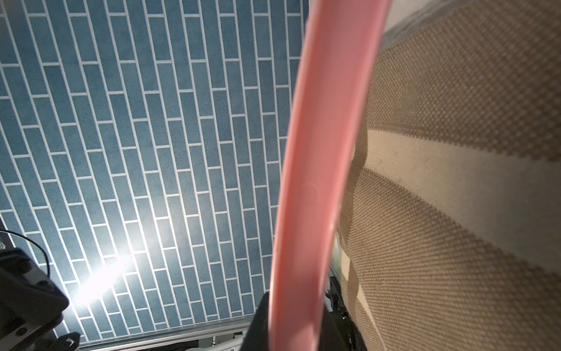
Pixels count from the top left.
<question>What depth does the camera see the spot at pixel (x=73, y=282) at (inches)?</question>
<answer>23.6</answer>
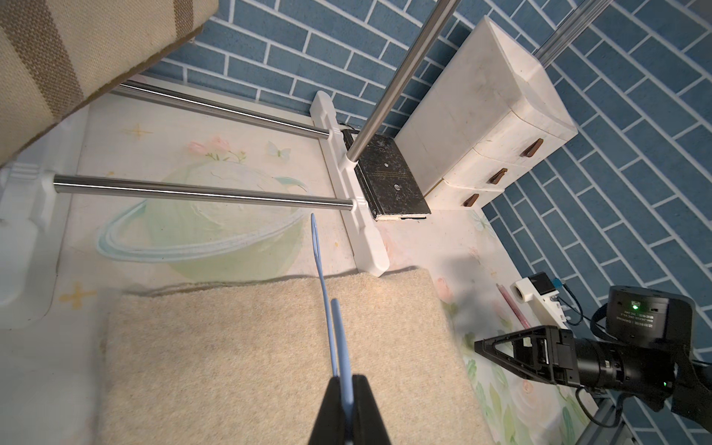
<question>What depth does the camera see the spot at pixel (x=141, y=208) at (inches)?</question>
<answer>11.5</answer>
